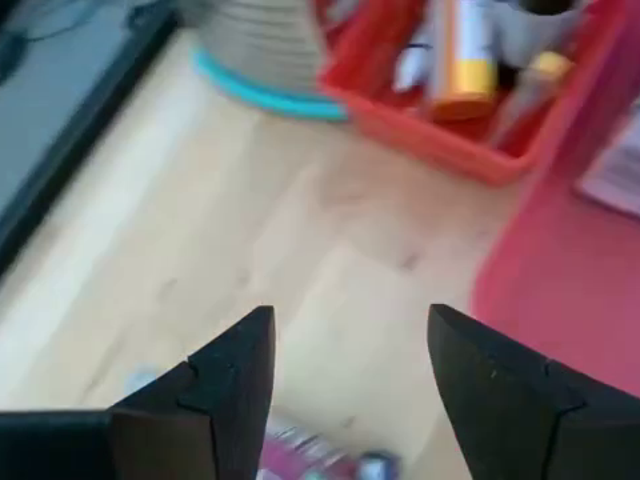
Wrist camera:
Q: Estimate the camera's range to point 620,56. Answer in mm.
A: Somewhere near 249 mm.
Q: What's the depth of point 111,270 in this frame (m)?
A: I'd estimate 0.290 m.
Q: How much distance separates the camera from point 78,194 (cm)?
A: I'd estimate 31.8 cm.
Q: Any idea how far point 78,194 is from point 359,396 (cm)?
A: 25.1 cm or so.
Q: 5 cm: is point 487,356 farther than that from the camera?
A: Yes.
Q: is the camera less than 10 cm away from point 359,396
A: No.
